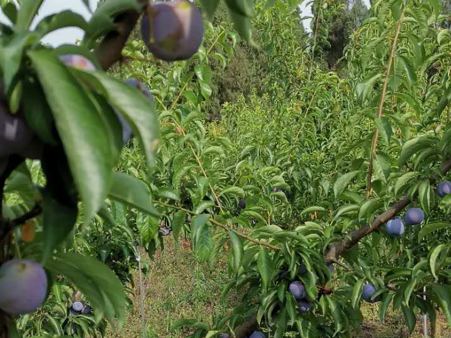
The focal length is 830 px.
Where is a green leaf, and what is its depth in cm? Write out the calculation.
Location: (77, 128)
Endpoints: (44, 49), (103, 200)
Span in pixels = sqrt((103 - 44)^2 + (200 - 49)^2) = 162 px
Physical span ≈ 9.4 cm
Depth = focal length * physical span / span in pixels = 830 * 9.4 / 162 = 48.2 cm
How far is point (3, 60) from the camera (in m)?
0.476
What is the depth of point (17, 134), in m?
0.518
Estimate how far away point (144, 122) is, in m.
0.517
